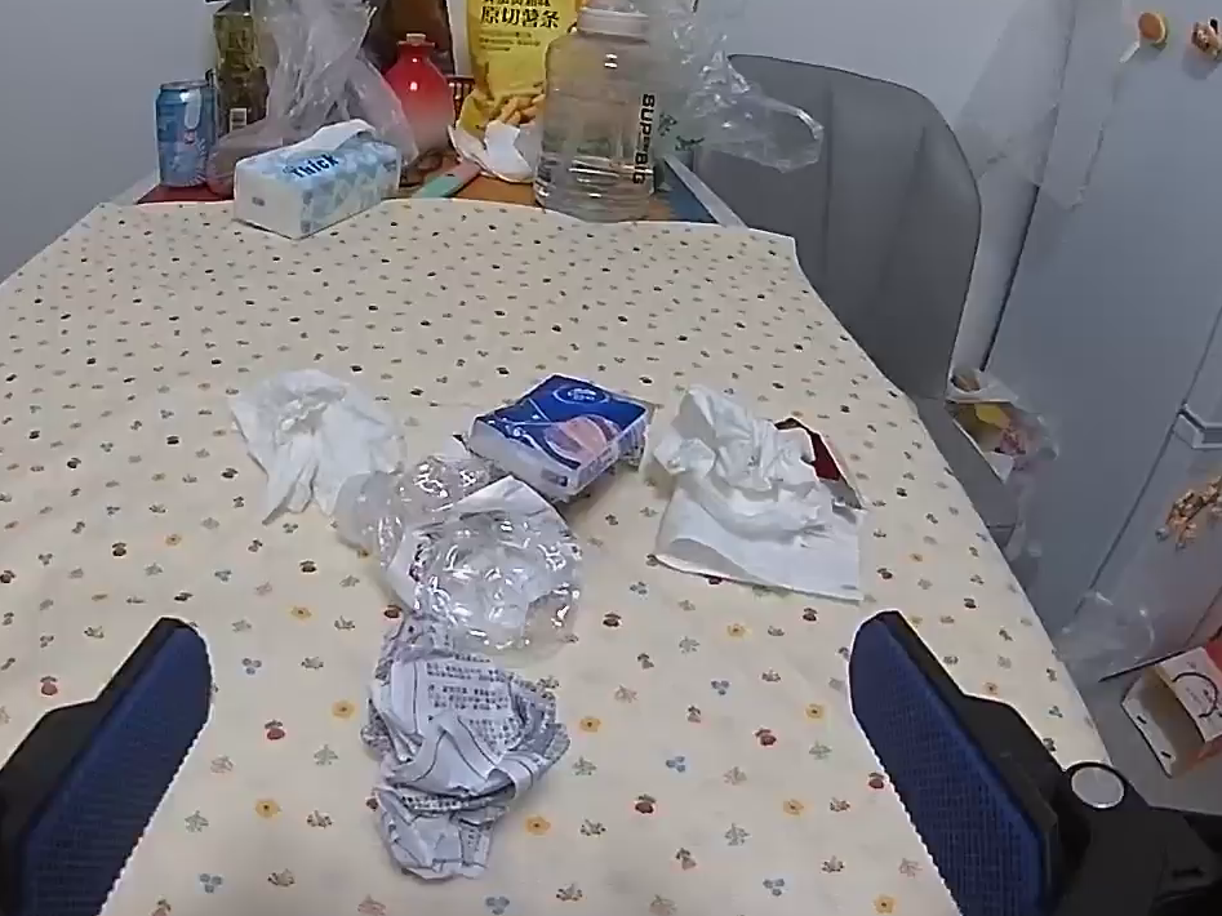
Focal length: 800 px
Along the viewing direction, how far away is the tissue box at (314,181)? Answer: approximately 63.9 centimetres
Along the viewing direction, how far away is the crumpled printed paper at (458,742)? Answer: approximately 20.6 centimetres
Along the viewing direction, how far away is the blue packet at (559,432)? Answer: approximately 34.1 centimetres
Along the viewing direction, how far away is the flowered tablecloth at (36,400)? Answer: approximately 41.4 centimetres
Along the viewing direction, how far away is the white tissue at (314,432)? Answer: approximately 36.9 centimetres
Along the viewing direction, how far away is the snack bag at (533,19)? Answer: approximately 87.9 centimetres
